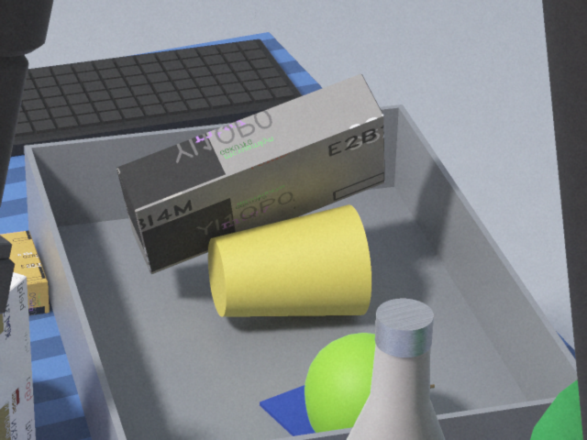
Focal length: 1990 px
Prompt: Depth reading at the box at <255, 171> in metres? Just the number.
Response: 1.37

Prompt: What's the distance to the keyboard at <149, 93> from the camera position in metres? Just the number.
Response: 1.71

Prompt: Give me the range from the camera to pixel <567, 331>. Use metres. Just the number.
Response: 2.62

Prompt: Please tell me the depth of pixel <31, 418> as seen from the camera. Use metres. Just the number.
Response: 1.21

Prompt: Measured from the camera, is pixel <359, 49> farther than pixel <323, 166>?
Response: yes

